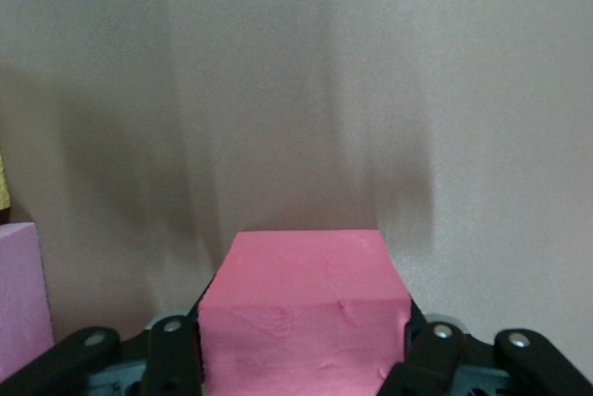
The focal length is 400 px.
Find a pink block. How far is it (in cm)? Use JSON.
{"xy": [304, 310], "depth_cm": 10.9}
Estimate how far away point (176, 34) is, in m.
0.156
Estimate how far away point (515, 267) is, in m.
0.173
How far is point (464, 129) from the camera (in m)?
0.164
